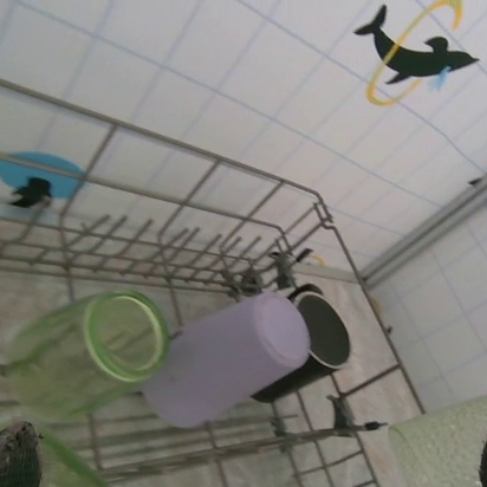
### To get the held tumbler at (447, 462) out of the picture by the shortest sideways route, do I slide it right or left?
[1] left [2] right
2

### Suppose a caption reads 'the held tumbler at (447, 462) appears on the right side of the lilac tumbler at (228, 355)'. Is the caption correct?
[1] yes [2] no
1

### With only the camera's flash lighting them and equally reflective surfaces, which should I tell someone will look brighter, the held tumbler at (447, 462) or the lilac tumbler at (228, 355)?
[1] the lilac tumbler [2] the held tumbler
2

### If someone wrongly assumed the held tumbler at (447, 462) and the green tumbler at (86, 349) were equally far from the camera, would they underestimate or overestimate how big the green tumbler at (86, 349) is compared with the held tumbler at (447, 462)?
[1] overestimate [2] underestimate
2

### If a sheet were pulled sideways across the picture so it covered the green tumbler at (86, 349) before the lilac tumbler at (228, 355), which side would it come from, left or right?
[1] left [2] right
1

